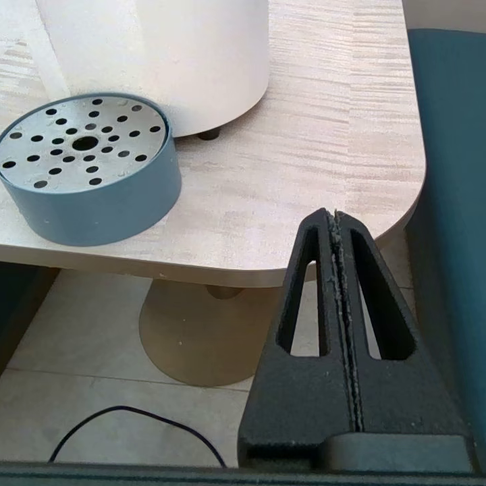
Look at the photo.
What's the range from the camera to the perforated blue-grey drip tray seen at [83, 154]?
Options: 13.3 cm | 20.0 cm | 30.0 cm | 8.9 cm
30.0 cm
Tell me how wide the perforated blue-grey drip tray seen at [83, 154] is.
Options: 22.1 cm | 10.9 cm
10.9 cm
